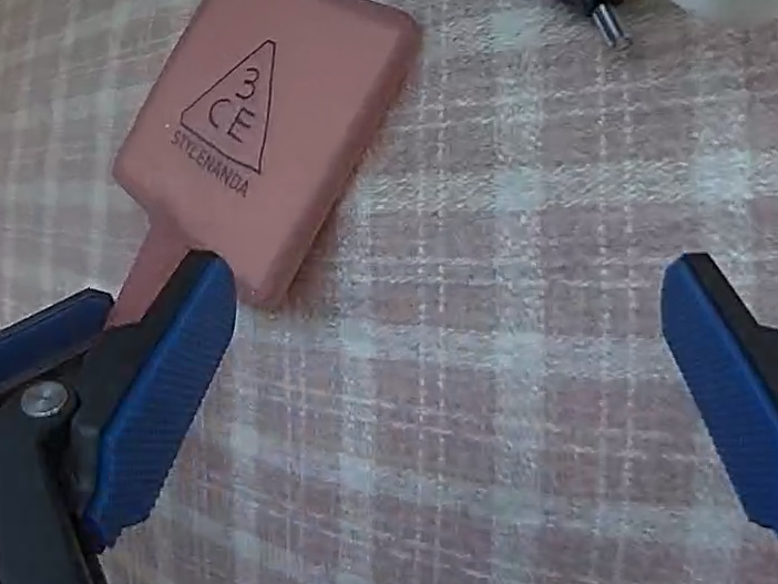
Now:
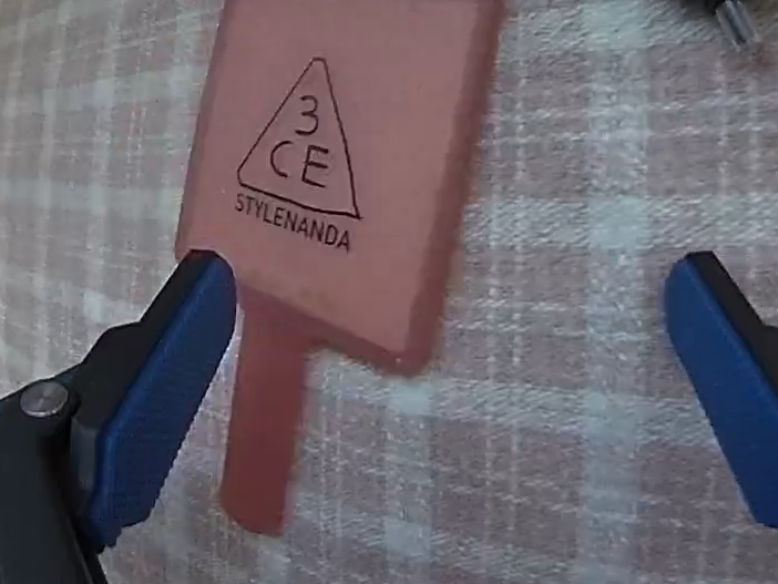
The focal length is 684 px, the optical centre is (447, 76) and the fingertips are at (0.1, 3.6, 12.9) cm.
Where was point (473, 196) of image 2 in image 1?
[405, 172]
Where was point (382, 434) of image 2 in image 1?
[339, 377]
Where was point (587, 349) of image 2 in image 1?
[497, 295]
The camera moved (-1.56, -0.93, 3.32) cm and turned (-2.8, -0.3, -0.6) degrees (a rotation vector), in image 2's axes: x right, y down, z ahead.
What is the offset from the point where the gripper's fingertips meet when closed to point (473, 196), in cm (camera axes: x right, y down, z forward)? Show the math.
Match in image 1: (405, 172)
Lens distortion: small
Corrected for the turn = (405, 172) rotated by (2.8, 0.3, 0.6) degrees = (408, 138)
Shift in x = 408 - 473 = -65 px
Pixels from centre = 408 - 447 = -39 px
Depth = (focal length × move right - pixels from centre × move ahead) / shift = (684 × (-1.56) - (-39) × 3.32) / (-65) = (-1067.04 - (-129.48)) / (-65) = -937.56 / (-65) = 14.4 cm
Right of the camera = (x - centre x) × depth / focal length = (473 - 447) × 14.4 / 684 = 0.5 cm
Down from the camera = (y - centre y) × depth / focal length = (196 - 76) × 14.4 / 684 = 2.5 cm
From the fingertips = (right, down, depth) - fingertips = (0.5, 2.5, 14.4) - (0.1, 3.6, 12.9) = (0.4, -1.1, 1.5) cm
Between the fingers? no
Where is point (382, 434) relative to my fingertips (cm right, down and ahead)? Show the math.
Match in image 1: (339, 377)
Lens distortion: too large to triangulate
Depth by eye ≈ 14.5 cm
Right of the camera ≈ -1.5 cm
Down from the camera ≈ 8.5 cm
From the fingertips = (right, down, depth) - fingertips = (-1.5, 8.5, 14.5) - (0.1, 3.6, 12.9) = (-1.6, 4.9, 1.6) cm
Between the fingers? no
